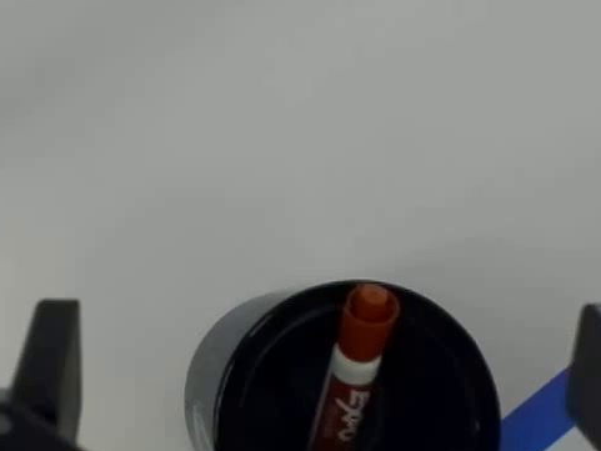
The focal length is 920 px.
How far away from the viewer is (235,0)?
1.367 ft

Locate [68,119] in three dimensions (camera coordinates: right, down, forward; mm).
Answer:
(-101, -47, 390)

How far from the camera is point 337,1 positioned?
0.431 meters

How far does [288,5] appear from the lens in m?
0.424

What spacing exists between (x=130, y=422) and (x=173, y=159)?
0.117 m

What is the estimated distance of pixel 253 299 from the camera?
41.0cm

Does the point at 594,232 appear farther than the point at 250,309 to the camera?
Yes

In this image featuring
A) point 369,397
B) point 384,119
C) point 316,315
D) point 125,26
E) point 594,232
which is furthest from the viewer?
point 594,232

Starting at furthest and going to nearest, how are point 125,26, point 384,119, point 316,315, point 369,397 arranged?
1. point 384,119
2. point 125,26
3. point 369,397
4. point 316,315

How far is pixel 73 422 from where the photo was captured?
0.139 meters

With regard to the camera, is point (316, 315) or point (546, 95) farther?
point (546, 95)

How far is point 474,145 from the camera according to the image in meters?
0.447

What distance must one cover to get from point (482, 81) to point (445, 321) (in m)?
0.157

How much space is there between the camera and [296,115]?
42.2 centimetres

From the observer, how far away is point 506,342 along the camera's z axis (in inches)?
17.56

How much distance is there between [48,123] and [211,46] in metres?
0.082

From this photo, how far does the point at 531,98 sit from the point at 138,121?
0.188 m

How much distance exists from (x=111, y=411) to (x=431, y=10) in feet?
0.776

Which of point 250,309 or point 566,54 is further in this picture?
point 566,54

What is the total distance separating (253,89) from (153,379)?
0.450 ft

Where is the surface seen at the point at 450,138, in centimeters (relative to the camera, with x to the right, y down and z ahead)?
(6.8, -4.1, 44.4)

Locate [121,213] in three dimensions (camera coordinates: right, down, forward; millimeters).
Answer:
(-78, -6, 395)

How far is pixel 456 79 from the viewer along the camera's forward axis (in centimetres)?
44.6
